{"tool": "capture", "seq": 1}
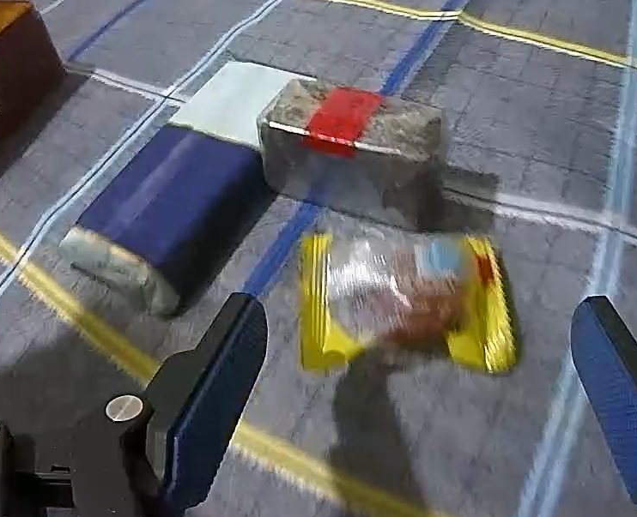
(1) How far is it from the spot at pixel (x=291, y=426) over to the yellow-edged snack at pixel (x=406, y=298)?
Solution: 0.049 m.
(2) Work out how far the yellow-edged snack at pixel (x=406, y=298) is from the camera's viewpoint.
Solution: 0.138 m.
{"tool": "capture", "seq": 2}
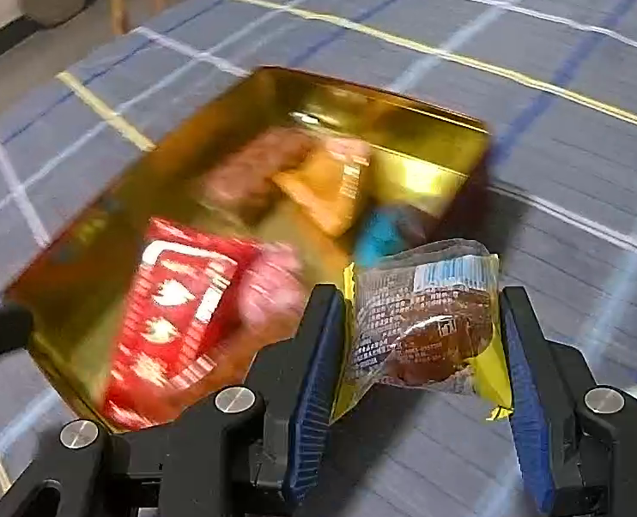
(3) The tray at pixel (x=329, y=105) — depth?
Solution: 0.334 m.
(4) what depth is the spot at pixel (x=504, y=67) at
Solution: 0.371 m.
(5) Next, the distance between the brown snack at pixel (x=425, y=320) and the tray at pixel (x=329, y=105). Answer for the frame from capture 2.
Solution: 0.253 m.
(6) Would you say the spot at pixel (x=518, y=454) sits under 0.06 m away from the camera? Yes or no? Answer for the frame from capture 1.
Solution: No.
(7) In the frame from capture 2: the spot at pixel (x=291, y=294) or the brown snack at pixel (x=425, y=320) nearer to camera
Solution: The brown snack at pixel (x=425, y=320).
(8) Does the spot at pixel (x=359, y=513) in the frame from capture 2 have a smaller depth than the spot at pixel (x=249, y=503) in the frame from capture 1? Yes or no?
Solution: No.
